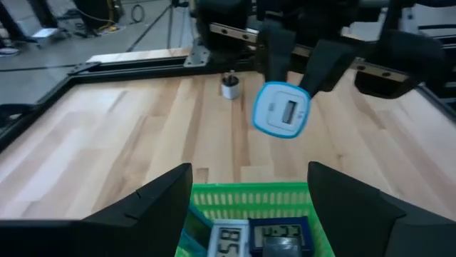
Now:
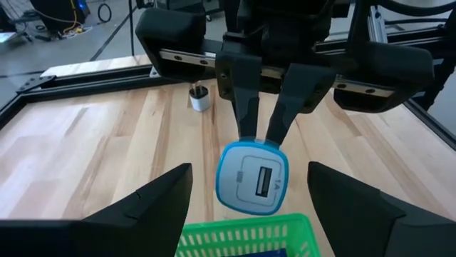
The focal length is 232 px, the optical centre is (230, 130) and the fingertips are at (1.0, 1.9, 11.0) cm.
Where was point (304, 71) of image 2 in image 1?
[329, 45]
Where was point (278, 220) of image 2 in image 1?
[297, 186]
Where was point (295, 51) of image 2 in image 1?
[324, 33]
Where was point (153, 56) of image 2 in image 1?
[204, 29]
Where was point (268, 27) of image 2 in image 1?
[304, 8]
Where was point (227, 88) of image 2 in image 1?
[262, 60]
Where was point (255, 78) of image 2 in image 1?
[288, 49]
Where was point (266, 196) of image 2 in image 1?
[290, 124]
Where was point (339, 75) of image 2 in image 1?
[360, 58]
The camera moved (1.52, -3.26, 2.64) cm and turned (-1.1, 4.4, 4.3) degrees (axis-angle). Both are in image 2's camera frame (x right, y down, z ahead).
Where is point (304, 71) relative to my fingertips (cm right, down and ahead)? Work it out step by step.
Same point in image 1: (329, 45)
Lens distortion: small
With the camera's turn undone = (329, 45) rotated by (1.1, -4.4, -4.3) degrees = (303, 36)
Parallax in y = 36 - 71 = -35 px
Pixels from centre = 36 - 130 = -94 px
Depth = (focal length × move down - pixels from centre × move ahead) / parallax = (232 × (-3.26) - (-94) × 2.64) / (-35) = (-756.32 - (-248.16)) / (-35) = -508.16 / (-35) = 14.5 cm
Right of the camera = (x - centre x) × depth / focal length = (304 - 230) × 14.5 / 232 = 4.6 cm
Down from the camera = (y - centre y) × depth / focal length = (71 - 130) × 14.5 / 232 = -3.7 cm
Offset = (right, down, depth) - fingertips = (4.6, -3.7, 14.5) - (1.0, 1.9, 11.0) = (3.6, -5.6, 3.5) cm
Between the fingers? no
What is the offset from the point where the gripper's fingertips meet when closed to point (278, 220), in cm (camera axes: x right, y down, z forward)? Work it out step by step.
Same point in image 1: (297, 186)
Lens distortion: small
With the camera's turn undone = (297, 186) rotated by (1.1, -4.4, -4.3) degrees = (282, 176)
Parallax in y = 176 - 220 = -44 px
Pixels from centre = 176 - 130 = 46 px
Depth = (focal length × move down - pixels from centre × move ahead) / parallax = (232 × (-3.26) - 46 × 2.64) / (-44) = (-756.32 - 121.44) / (-44) = -877.76 / (-44) = 19.9 cm
Right of the camera = (x - centre x) × depth / focal length = (278 - 230) × 19.9 / 232 = 4.1 cm
Down from the camera = (y - centre y) × depth / focal length = (220 - 130) × 19.9 / 232 = 7.7 cm
Offset = (right, down, depth) - fingertips = (4.1, 7.7, 19.9) - (1.0, 1.9, 11.0) = (3.1, 5.8, 8.9) cm
Between the fingers? no
